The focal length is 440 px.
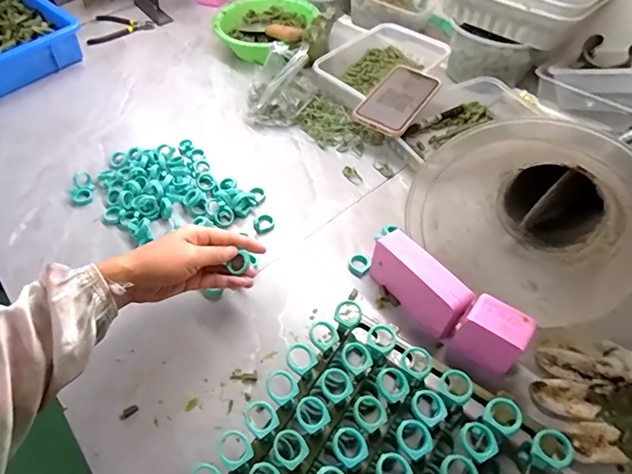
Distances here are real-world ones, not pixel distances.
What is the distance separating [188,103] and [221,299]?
1.315ft

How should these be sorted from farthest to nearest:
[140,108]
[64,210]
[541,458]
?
[140,108]
[64,210]
[541,458]

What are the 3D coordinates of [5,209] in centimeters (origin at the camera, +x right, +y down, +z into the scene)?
(-45.9, -4.0, 57.6)

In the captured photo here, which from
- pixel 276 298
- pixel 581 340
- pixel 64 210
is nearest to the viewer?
pixel 581 340

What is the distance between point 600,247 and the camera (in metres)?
0.49

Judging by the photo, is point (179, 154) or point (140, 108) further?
point (140, 108)

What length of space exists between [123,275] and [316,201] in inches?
12.11

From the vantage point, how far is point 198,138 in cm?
69.7

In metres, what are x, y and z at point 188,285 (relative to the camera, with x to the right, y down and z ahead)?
(-0.141, 0.053, 0.463)

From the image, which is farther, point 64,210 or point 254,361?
point 64,210

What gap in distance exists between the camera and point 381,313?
0.53 meters

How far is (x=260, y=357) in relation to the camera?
18.86 inches

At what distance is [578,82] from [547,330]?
45.1 centimetres

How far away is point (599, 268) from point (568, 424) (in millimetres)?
151

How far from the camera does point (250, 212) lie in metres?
0.61

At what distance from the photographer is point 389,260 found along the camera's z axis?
1.683 feet

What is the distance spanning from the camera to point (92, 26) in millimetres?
927

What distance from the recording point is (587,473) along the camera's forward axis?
17.41 inches

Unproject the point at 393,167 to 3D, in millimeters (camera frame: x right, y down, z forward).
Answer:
(110, -105, 677)

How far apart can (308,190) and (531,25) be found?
16.16 inches

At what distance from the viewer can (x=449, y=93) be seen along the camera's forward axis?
2.411ft

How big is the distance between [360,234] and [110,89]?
564 mm
